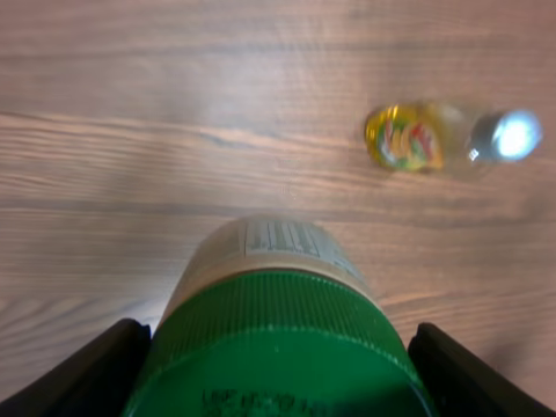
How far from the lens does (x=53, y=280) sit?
0.332m

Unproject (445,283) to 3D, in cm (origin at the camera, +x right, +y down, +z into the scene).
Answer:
(19.1, 8.5, 42.9)

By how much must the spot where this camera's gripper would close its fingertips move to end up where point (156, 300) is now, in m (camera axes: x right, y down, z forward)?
(-0.114, 0.054, 0.262)

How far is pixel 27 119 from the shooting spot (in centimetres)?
30.9

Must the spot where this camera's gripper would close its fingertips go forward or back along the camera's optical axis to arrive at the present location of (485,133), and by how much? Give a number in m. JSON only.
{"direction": "forward", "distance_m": 0.145}

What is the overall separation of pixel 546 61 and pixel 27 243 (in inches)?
21.92

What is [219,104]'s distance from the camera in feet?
1.125

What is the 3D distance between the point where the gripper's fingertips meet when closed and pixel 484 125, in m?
0.220

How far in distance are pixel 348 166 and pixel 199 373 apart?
1.083 feet

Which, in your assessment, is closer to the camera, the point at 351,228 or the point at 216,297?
the point at 216,297

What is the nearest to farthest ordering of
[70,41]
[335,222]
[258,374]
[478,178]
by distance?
1. [258,374]
2. [70,41]
3. [335,222]
4. [478,178]

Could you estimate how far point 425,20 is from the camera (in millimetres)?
375

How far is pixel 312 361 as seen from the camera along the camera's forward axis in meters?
0.072

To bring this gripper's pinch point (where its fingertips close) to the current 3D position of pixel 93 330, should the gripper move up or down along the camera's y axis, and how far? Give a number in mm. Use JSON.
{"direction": "down", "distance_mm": 80}

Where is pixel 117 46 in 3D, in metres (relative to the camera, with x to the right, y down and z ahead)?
(-0.136, -0.137, 0.316)

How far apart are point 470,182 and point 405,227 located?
0.091 m

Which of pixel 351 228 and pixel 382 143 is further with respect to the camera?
pixel 351 228

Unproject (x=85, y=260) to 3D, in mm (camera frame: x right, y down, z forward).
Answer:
(-174, 46, 336)

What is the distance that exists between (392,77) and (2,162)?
1.187 ft

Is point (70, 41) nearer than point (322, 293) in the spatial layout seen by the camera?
No

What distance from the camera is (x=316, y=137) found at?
36.8cm

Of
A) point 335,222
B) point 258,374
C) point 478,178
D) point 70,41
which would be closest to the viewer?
point 258,374

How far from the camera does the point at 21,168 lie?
313 mm

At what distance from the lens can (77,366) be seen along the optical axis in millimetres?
68

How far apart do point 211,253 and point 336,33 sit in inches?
12.52

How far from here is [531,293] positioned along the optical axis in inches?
18.12

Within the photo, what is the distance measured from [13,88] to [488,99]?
455mm
